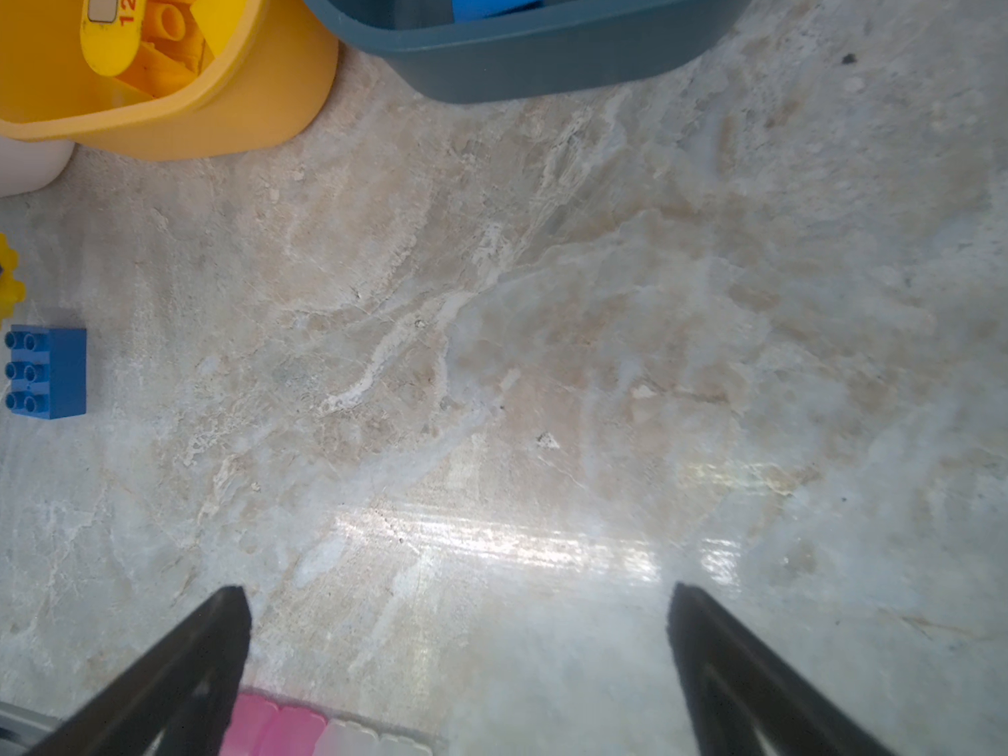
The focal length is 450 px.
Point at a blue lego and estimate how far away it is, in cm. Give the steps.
Location: (46, 352)
Edge pixels: (44, 418), (45, 328)
Size in the image = √((45 - 44)² + (418 - 328)²) = 90 px
Actual size ≈ 4.7 cm
Depth = focal length × actual size / size in the image = 450 × 4.7 / 90 = 23.5 cm
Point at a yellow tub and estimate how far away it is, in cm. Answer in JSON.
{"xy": [33, 91], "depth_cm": 20.7}
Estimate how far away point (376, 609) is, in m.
0.22
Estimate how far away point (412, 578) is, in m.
0.21
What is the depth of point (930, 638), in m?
0.16
